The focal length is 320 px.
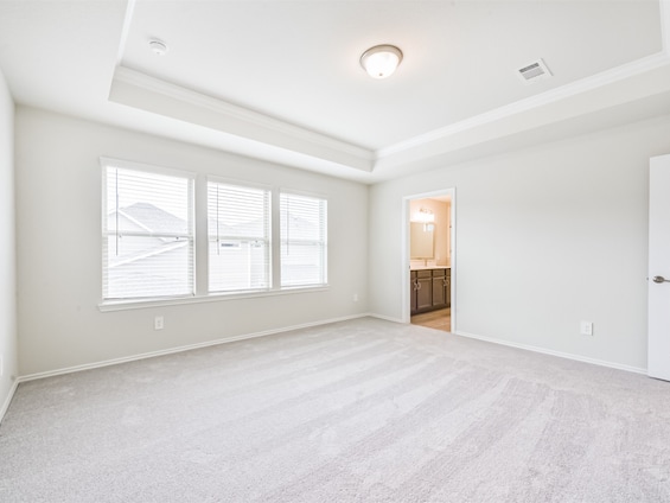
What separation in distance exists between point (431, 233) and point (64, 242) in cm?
638

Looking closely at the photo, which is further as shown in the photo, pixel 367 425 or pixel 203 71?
pixel 203 71

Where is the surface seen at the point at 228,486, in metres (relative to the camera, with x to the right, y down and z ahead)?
(-0.52, 1.14, 1.54)

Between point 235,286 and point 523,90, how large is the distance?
3.78 metres

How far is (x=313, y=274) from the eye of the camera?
16.6ft

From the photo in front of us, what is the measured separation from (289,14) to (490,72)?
68.6 inches

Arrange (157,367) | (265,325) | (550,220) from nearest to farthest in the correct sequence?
(157,367)
(550,220)
(265,325)

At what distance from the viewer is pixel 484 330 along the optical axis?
4243 mm

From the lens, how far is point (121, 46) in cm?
234

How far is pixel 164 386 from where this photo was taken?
2680 millimetres

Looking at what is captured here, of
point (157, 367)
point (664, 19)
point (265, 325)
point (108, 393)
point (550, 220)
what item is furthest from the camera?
point (265, 325)

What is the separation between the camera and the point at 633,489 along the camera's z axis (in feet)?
5.15

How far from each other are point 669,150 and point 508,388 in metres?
2.61

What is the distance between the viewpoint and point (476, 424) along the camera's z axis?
2136mm

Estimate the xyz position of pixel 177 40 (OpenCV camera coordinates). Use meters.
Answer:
(-1.15, -1.53, 2.30)

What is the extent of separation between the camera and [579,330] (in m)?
3.46

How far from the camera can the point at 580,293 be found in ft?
11.4

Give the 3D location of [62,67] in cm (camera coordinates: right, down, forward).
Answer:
(-192, -130, 220)

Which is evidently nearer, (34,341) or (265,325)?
(34,341)

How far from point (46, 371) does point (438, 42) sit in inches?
169

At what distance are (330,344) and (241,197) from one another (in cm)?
220

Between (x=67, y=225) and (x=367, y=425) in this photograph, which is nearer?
(x=367, y=425)

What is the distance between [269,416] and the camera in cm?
221
